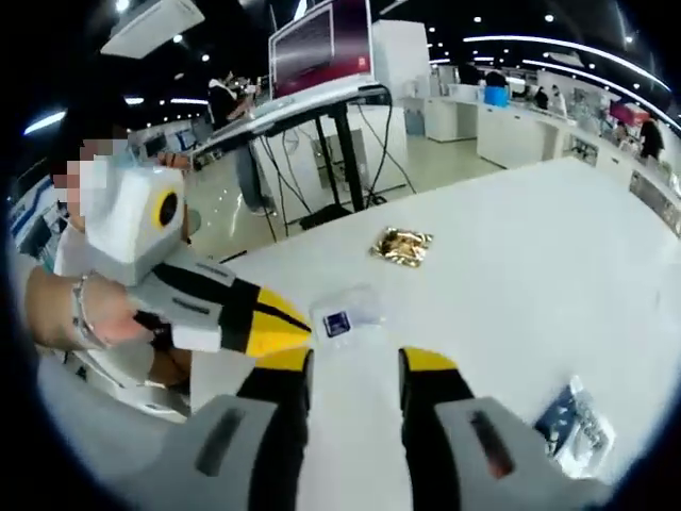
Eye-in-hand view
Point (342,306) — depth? 8.3 inches
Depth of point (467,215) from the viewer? 11.3 inches
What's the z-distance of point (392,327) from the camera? 7.3 inches
